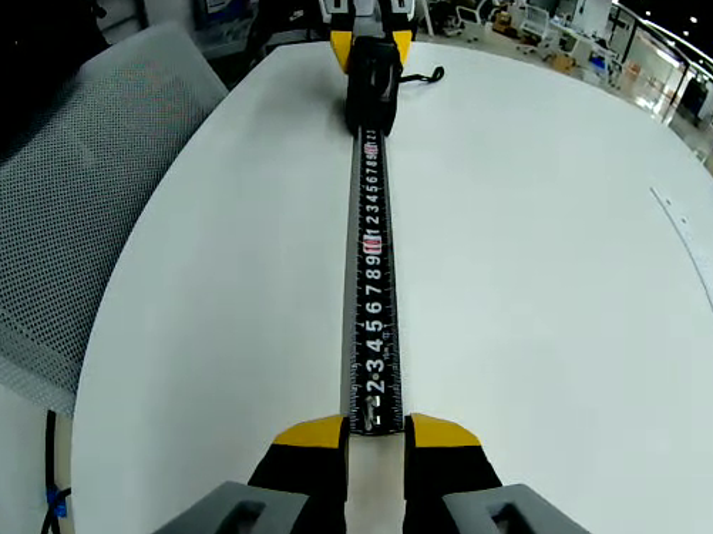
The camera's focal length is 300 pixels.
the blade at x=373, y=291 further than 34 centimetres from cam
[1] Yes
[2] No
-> 2
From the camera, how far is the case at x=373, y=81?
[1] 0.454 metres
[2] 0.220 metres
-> 2
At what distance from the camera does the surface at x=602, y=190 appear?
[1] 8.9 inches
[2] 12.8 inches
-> 1
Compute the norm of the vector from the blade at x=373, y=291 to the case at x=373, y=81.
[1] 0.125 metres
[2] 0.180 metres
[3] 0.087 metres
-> 2
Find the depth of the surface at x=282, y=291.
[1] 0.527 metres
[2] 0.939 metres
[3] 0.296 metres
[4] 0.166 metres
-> 4
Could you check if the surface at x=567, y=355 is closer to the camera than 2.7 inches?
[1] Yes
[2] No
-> 2
